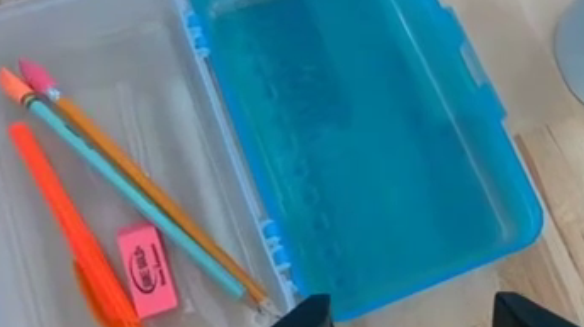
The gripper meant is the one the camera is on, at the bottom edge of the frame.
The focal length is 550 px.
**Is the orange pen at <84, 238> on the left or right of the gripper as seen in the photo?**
From what I can see, left.

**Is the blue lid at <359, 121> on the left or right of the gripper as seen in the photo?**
From what I can see, left.

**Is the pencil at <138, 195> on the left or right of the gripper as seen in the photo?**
From what I can see, left.

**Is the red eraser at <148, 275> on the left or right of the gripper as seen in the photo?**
From what I can see, left.

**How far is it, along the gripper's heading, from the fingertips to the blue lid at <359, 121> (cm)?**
Something like 22.8 centimetres.

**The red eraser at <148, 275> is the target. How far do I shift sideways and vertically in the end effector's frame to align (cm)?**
You'd move 12.3 centimetres left and 6.7 centimetres down.

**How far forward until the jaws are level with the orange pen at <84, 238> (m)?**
Around 0.163 metres to go.

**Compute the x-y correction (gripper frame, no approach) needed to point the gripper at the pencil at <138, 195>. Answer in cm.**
The alignment correction needed for the pencil at <138, 195> in the gripper's own frame is 13.3 centimetres left and 3.3 centimetres down.

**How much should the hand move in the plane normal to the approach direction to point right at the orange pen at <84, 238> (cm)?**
Move the gripper 15.7 centimetres left and 5.0 centimetres down.

